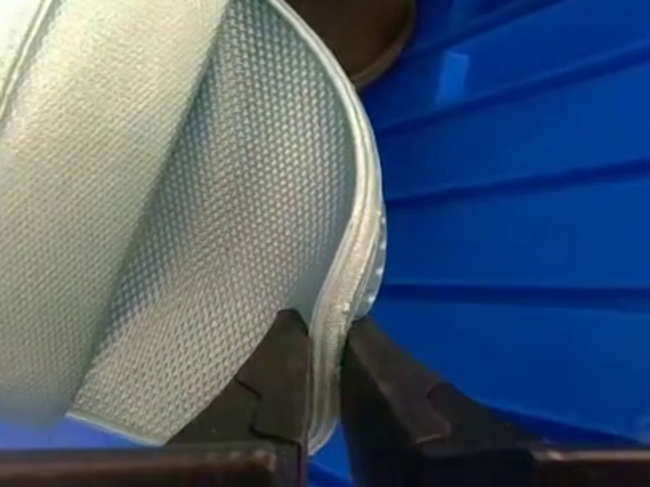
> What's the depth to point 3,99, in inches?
Approximately 4.0in.
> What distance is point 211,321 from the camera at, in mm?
The depth is 121mm.
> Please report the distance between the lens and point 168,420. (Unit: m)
Around 0.119m.
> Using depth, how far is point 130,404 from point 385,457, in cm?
About 7.4cm, straight-line.
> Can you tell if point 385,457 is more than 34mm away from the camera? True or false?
True
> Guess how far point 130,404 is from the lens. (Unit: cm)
It's about 12.0cm away.
